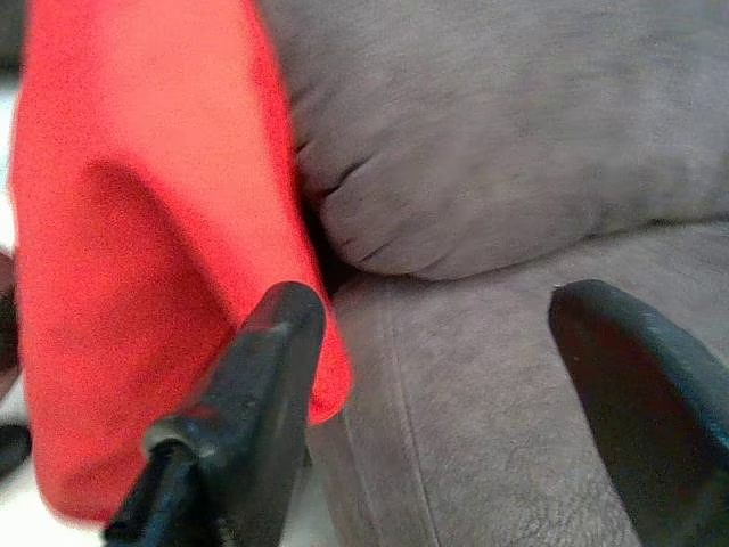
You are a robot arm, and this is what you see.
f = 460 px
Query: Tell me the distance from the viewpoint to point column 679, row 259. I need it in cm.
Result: 27.5 cm
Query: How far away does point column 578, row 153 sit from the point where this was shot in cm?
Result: 20.9 cm
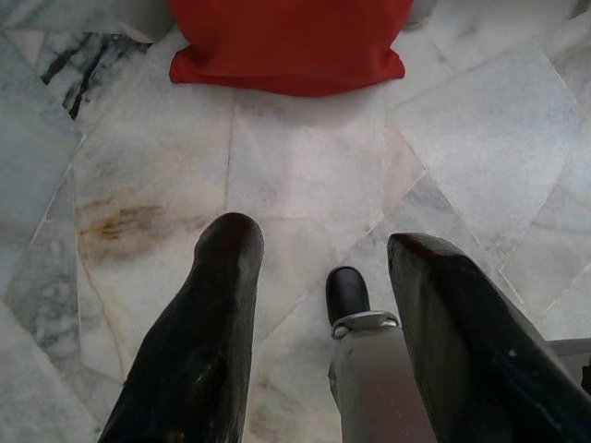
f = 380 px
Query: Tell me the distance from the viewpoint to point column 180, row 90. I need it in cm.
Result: 66.1 cm
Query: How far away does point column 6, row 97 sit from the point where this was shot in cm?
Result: 66.5 cm
